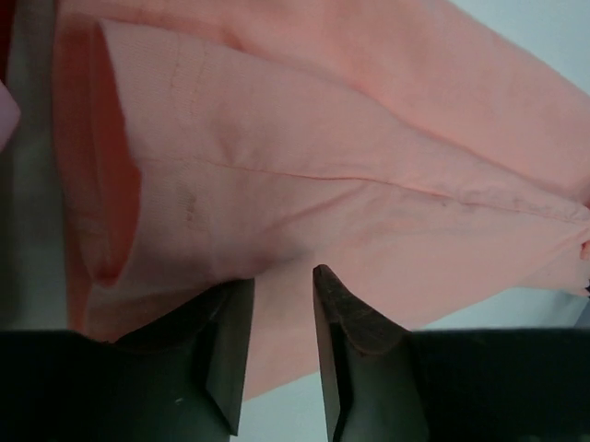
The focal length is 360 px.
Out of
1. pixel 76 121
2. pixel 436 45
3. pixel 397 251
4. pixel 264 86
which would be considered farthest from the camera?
pixel 397 251

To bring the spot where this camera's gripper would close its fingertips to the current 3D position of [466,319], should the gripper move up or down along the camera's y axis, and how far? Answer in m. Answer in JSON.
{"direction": "down", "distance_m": 0.060}

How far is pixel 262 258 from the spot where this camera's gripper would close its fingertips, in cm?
1.8

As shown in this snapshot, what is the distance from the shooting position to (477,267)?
24.8cm

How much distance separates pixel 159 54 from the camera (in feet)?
0.302

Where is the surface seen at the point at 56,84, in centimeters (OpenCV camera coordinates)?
(-5.8, -3.4, 8.6)

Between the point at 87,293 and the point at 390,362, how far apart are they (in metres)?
0.101

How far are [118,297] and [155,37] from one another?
0.243 ft

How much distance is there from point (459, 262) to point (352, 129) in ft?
0.458

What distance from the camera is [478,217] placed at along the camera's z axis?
0.212 metres

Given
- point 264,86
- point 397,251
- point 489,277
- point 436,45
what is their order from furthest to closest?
point 489,277
point 397,251
point 436,45
point 264,86

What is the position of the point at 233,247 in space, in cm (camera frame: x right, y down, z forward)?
(-2.2, 0.7, 12.2)

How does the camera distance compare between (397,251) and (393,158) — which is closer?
(393,158)

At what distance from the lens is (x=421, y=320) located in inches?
9.22

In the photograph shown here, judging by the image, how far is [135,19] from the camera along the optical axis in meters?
0.092

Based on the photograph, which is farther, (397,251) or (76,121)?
(397,251)

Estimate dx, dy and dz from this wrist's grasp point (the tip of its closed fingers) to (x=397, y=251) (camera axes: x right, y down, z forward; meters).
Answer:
(0.058, -0.003, 0.037)

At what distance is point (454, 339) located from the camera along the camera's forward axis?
0.035 m

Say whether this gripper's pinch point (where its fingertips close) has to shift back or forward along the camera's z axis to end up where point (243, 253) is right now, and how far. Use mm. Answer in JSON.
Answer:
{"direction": "back", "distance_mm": 23}

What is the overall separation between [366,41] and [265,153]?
5.9cm

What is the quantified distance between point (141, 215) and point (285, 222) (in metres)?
0.050

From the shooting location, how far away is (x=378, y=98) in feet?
0.479

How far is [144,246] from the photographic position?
0.344 ft

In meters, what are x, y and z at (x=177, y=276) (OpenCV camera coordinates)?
(-0.038, 0.016, 0.115)

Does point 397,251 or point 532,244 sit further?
point 532,244

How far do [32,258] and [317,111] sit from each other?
0.322ft

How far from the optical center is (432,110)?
0.167 metres
